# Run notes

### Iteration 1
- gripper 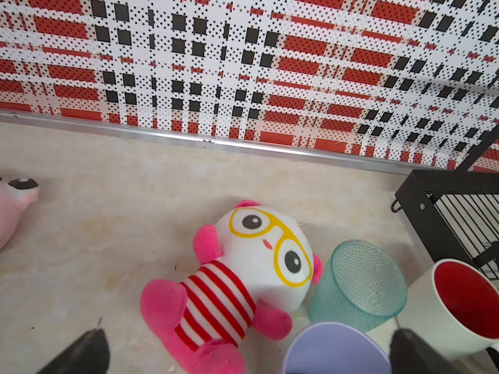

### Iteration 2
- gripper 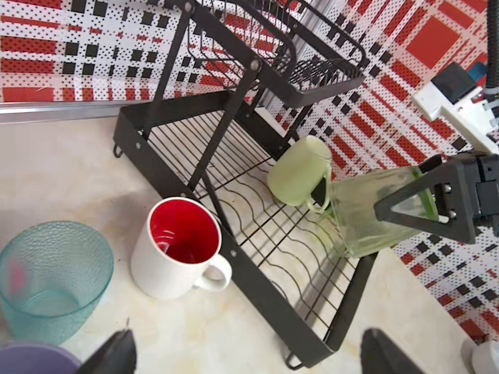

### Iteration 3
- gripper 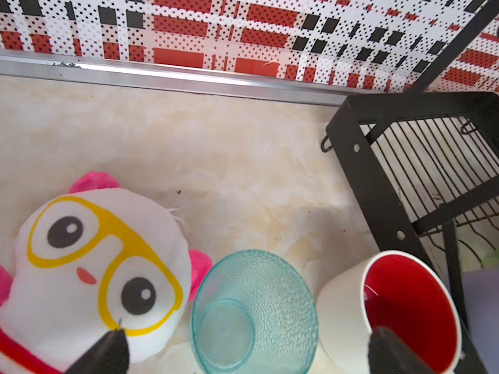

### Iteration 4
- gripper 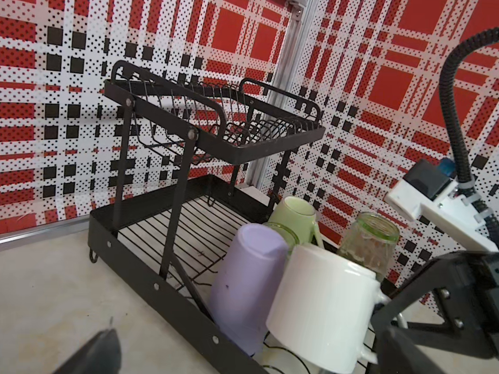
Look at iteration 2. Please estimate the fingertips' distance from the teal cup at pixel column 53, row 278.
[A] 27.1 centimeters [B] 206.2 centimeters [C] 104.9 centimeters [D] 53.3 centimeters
[A]

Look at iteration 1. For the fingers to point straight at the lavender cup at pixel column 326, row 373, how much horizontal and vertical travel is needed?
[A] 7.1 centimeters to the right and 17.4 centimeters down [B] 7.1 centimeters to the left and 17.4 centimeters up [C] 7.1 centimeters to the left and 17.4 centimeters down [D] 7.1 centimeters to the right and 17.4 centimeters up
[A]

